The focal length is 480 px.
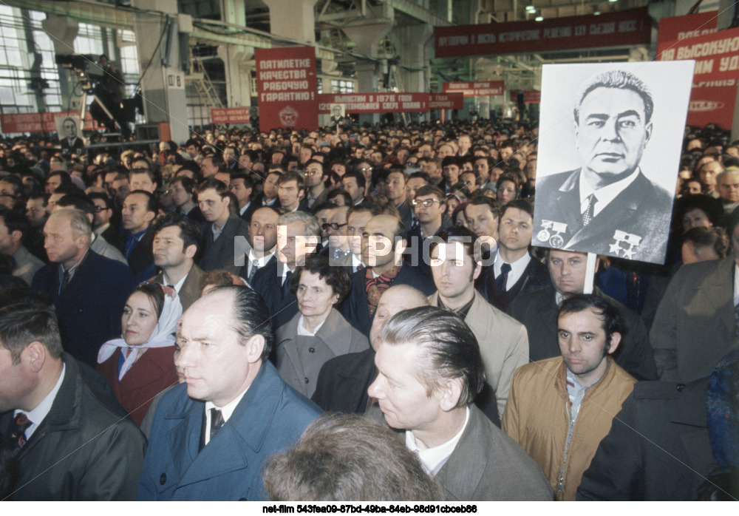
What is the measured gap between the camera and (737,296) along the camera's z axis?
261 cm

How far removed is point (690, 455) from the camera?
1.67m

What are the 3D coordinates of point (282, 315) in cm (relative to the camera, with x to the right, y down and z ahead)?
(-64, 42, 356)

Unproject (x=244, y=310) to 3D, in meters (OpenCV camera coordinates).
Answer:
(-0.49, 0.20, 1.86)

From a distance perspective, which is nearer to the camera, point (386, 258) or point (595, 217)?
point (595, 217)

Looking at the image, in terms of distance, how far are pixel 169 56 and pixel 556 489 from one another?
10836 mm

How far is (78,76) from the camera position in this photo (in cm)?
847

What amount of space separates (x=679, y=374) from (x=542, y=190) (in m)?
1.36

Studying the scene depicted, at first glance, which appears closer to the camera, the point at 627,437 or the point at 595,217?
the point at 627,437

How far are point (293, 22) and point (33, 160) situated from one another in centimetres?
821

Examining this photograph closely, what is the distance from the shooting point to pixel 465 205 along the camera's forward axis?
4672 millimetres

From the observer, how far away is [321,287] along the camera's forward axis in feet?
9.43

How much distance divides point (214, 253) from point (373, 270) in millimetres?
1742

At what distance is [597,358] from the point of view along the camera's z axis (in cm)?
221

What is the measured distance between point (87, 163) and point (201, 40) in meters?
14.9

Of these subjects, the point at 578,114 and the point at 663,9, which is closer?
the point at 578,114

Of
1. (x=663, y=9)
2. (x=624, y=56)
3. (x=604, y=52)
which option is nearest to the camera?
(x=663, y=9)

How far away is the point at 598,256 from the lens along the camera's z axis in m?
3.44

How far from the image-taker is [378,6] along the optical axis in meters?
23.2

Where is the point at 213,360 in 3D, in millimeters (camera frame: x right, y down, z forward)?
(-570, 375, 1765)

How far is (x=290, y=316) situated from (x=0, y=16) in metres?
26.0

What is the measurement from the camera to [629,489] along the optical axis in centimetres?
183

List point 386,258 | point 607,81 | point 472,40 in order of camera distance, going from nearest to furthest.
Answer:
point 607,81, point 386,258, point 472,40
